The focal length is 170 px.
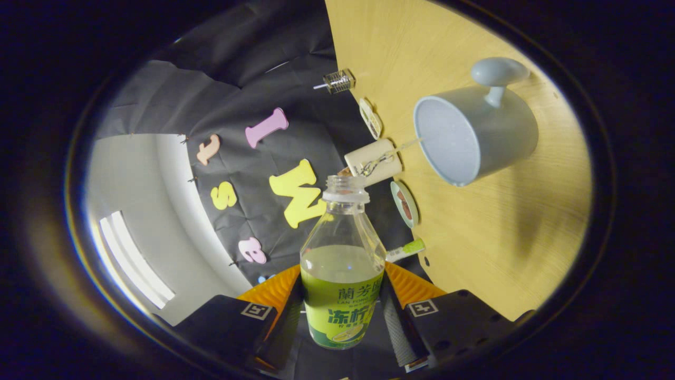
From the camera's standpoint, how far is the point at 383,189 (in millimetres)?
799

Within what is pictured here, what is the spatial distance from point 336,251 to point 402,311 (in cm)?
5.7

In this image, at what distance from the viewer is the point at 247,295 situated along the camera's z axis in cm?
7.3

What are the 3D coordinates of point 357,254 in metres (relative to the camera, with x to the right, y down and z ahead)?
(0.009, 0.042, 0.096)

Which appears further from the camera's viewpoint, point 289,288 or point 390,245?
point 390,245

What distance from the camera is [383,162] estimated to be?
1.592ft

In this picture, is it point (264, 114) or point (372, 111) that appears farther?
point (264, 114)

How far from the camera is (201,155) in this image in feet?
3.08

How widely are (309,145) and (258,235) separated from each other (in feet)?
2.40

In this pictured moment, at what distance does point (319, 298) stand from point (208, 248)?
1733 millimetres

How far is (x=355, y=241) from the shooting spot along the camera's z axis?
0.327ft

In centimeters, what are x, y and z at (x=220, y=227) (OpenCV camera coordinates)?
(-93.9, 30.4, 103.8)

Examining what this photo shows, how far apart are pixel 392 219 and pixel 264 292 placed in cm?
80.3

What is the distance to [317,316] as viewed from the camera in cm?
9.4

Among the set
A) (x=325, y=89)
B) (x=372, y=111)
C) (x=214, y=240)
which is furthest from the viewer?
(x=214, y=240)

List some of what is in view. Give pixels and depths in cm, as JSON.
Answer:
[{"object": "green cap", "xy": [406, 250], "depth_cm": 58.3}, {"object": "pin", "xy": [337, 81], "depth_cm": 47.5}, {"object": "juice bottle", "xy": [342, 274], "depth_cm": 9.0}]

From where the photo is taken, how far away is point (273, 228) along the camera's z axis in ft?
3.16

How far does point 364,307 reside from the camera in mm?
94
